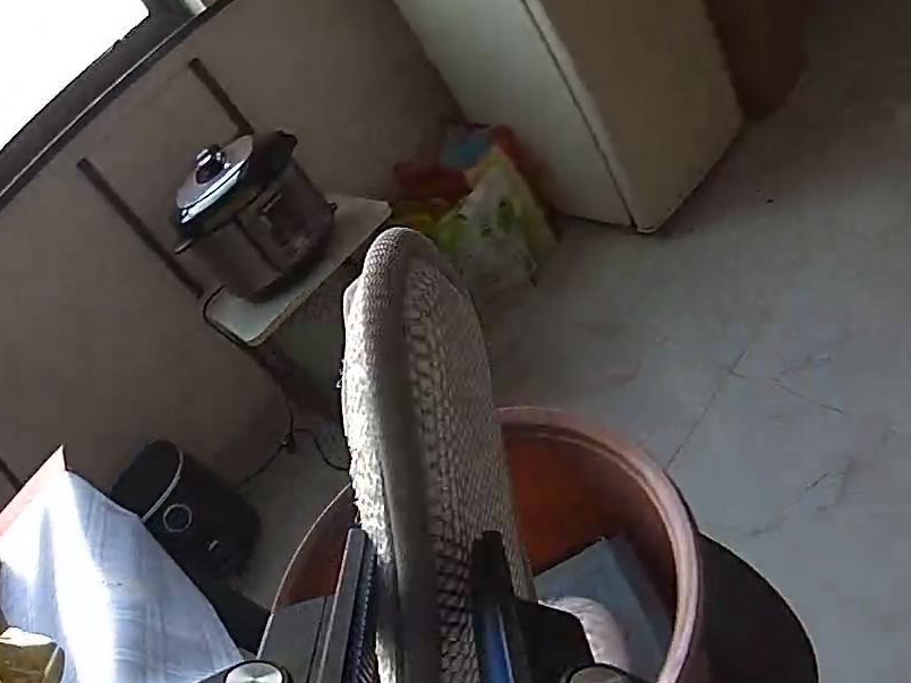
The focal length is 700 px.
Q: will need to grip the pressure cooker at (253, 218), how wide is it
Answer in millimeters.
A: Approximately 281 millimeters.
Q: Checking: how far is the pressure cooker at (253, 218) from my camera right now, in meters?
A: I'd estimate 1.223 meters.
